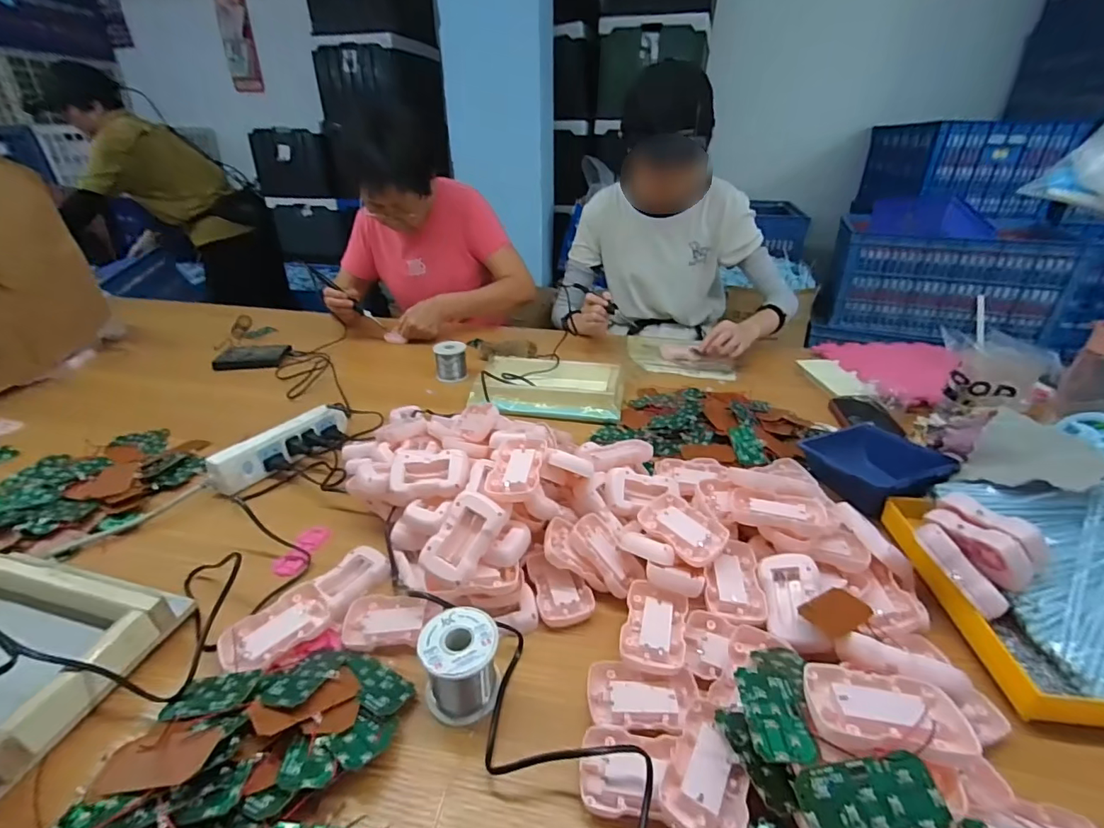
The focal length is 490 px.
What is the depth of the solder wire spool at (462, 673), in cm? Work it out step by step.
Opposite edges: (459, 606), (459, 726)
Physical size ≈ 9.8 cm
Apparent size = 726 - 606 = 120 px
Depth = focal length · physical size / apparent size = 490 · 9.8 / 120 = 40.0 cm
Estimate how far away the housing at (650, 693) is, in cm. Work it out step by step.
Opposite edges: (587, 681), (700, 697)
Physical size ≈ 9.2 cm
Apparent size = √((700 - 587)² + (697 - 681)²) = 114 px
Depth = focal length · physical size / apparent size = 490 · 9.2 / 114 = 39.5 cm
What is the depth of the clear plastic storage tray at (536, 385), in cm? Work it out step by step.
Opposite edges: (474, 381), (622, 395)
Physical size ≈ 26.3 cm
Apparent size = √((622 - 474)² + (395 - 381)²) = 149 px
Depth = focal length · physical size / apparent size = 490 · 26.3 / 149 = 86.5 cm
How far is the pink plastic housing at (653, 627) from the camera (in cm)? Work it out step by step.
Opposite edges: (650, 583), (650, 673)
Physical size ≈ 8.1 cm
Apparent size = 673 - 583 = 90 px
Depth = focal length · physical size / apparent size = 490 · 8.1 / 90 = 44.1 cm
